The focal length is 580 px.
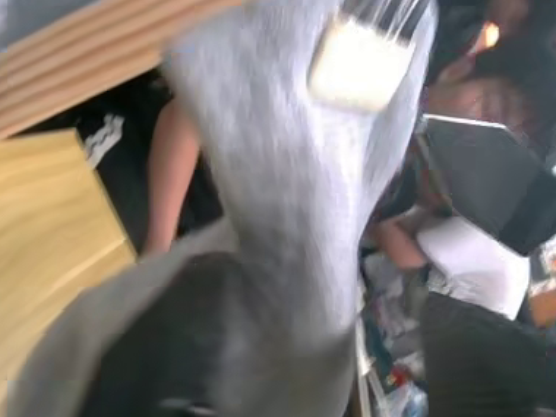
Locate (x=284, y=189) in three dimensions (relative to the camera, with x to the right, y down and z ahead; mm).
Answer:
(1, -3, 89)

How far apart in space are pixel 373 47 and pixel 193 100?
2.8 centimetres

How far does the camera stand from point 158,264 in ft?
0.339

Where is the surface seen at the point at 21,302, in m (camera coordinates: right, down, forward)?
(-0.157, 0.057, 0.348)

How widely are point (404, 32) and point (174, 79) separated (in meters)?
0.035

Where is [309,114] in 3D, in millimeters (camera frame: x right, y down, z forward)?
(5, -14, 87)

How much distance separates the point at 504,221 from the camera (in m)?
0.184

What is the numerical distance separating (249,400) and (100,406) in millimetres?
37

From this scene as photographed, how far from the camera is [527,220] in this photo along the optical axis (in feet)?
0.592

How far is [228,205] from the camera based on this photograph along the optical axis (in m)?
0.091

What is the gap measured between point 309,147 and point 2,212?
35.6 cm

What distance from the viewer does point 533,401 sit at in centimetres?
7.0

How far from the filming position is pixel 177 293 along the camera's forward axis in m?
0.082

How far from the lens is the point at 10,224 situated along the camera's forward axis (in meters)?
0.388

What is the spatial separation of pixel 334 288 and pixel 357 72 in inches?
1.34

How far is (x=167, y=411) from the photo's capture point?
0.062 metres

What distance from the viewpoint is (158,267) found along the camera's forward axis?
103 mm

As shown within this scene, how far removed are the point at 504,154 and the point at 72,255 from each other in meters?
0.334
